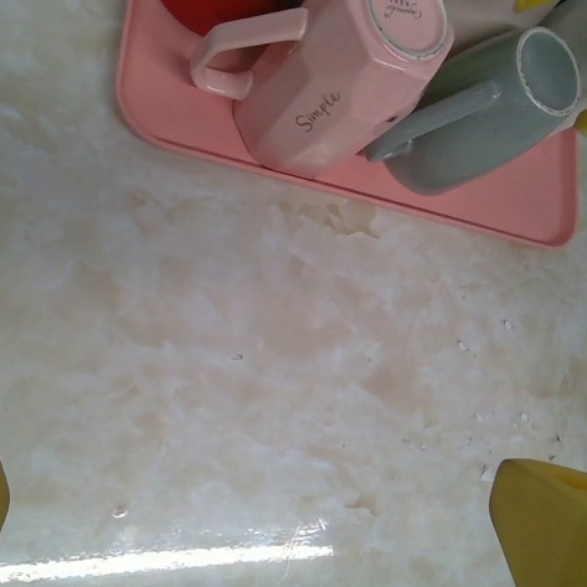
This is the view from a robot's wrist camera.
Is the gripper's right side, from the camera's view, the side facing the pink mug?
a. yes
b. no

a

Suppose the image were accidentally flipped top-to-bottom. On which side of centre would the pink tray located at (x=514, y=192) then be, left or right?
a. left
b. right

b

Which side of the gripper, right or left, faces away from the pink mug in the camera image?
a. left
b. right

a

